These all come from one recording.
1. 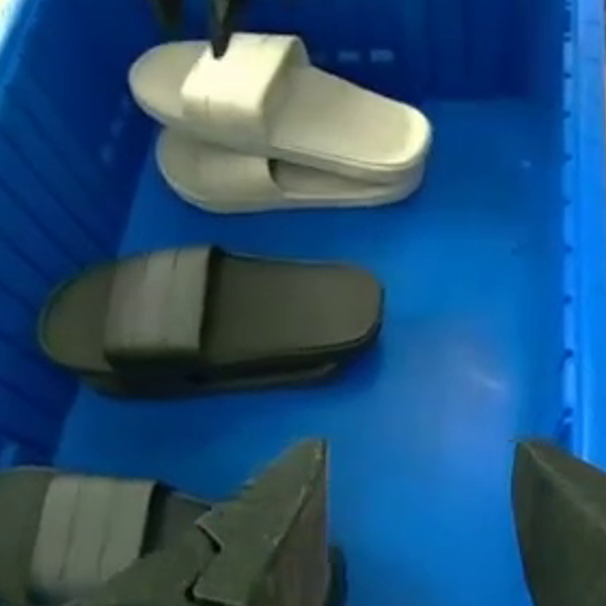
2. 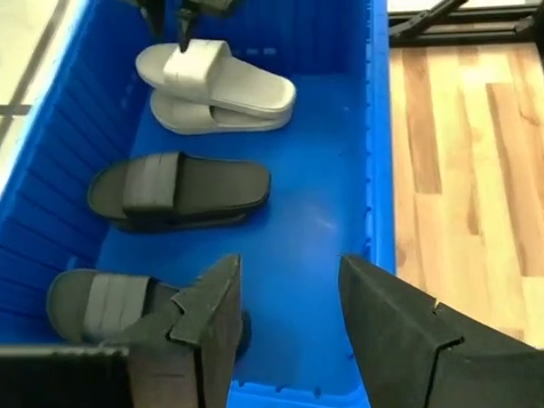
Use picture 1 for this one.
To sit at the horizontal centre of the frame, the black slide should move right.
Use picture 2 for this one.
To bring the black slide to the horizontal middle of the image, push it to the right.
